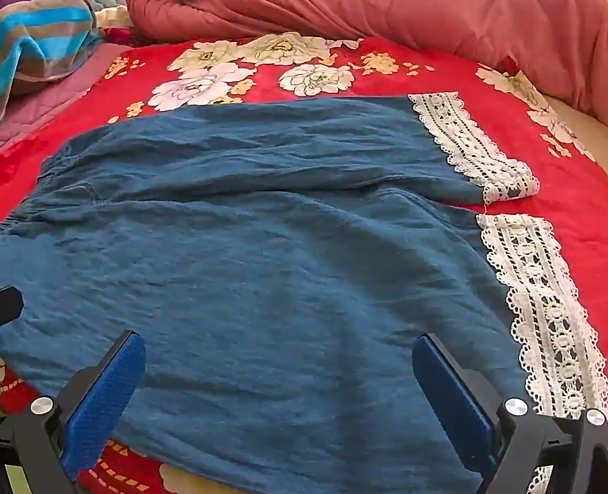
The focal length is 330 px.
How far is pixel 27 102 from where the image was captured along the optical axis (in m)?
0.459

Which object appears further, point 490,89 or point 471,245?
point 490,89

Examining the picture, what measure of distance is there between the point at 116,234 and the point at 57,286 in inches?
2.46

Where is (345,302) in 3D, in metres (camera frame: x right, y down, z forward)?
(0.023, 0.031, 0.181)

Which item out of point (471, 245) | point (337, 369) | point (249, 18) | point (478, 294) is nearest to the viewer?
point (337, 369)

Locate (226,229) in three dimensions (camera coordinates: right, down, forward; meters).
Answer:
(-0.054, -0.012, 0.227)

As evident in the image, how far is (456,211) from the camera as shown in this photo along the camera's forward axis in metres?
0.231

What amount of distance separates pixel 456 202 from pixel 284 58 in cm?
40.0

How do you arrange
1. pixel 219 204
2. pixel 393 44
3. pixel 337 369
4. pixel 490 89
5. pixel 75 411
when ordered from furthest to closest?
pixel 393 44 → pixel 490 89 → pixel 219 204 → pixel 337 369 → pixel 75 411

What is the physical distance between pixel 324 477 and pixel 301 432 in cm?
2.5

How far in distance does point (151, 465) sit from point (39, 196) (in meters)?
0.285

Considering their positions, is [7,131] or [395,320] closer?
[395,320]

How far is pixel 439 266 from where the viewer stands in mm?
186

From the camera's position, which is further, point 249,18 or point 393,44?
point 249,18

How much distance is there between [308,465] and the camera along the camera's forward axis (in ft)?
0.413

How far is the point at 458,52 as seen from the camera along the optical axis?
0.480 meters

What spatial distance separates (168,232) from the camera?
227 mm

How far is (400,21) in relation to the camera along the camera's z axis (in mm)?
481

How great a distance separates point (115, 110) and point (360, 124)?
372 millimetres

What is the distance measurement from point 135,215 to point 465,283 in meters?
0.241

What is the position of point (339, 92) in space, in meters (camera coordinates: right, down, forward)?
(0.050, -0.201, 0.400)

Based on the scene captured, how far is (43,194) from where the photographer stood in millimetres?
262

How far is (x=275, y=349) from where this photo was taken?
6.42 inches
